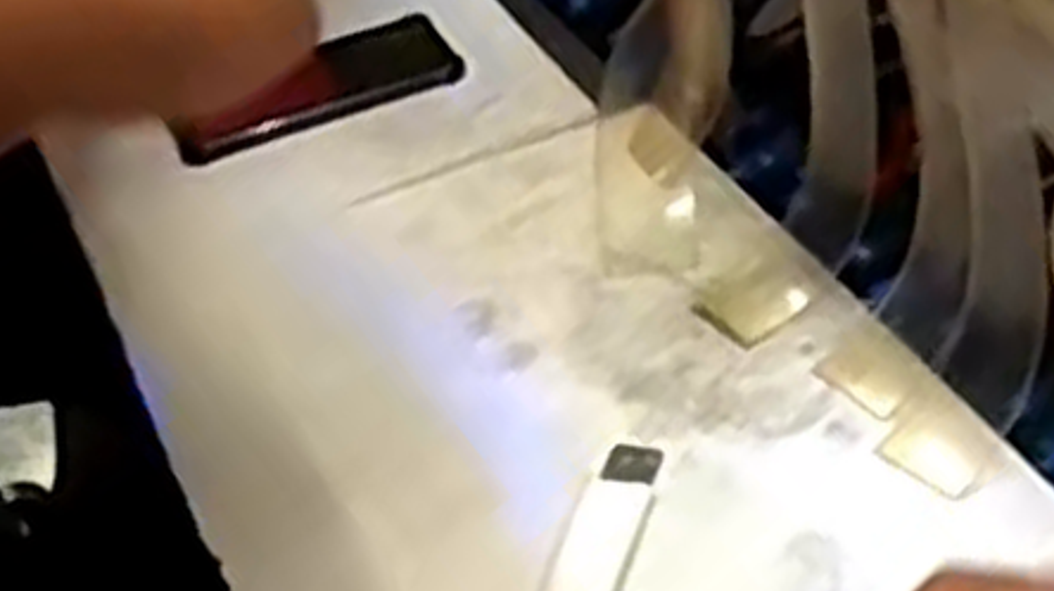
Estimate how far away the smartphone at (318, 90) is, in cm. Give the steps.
Edge pixels: (173, 134), (448, 43)
Real span parallel to the image plane ≈ 16.4 cm
Span in the image = √((448 - 173)² + (134 - 43)²) = 290 px
Focal length ≈ 1750 px
Depth = focal length × real span / span in the image = 1750 × 16.4 / 290 = 99.0 cm
